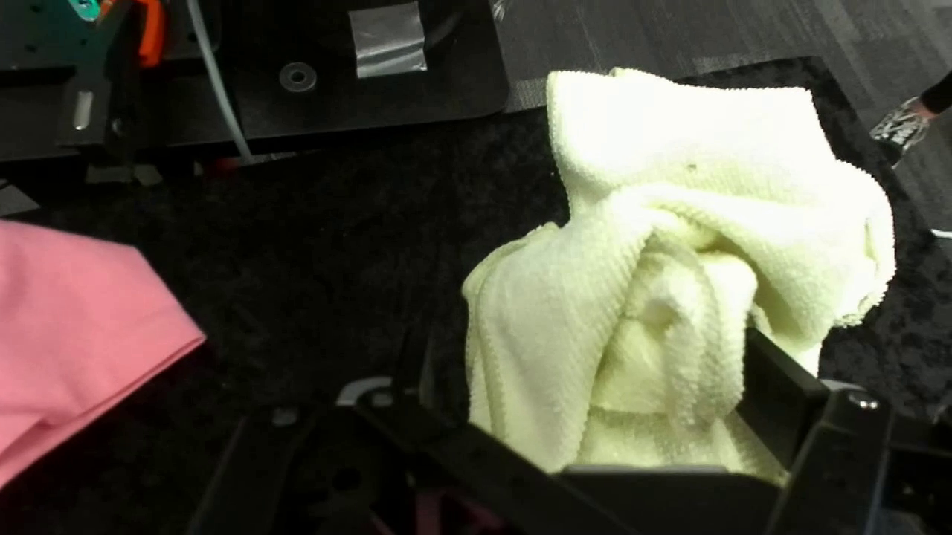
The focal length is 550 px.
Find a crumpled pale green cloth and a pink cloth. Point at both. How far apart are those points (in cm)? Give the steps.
Crumpled pale green cloth: at (543, 335), depth ≈ 15.6 cm
Pink cloth: at (82, 320), depth ≈ 18.2 cm
Offset across the image ≈ 15.1 cm
Depth offset = 18.2 − 15.6 = 2.6 cm
Distance = √(offset across the image² + depth offset²) = √(15.1² + 2.6²) = 15.3 cm
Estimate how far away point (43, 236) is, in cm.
19.0
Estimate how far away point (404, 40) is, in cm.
26.8
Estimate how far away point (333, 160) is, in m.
0.232
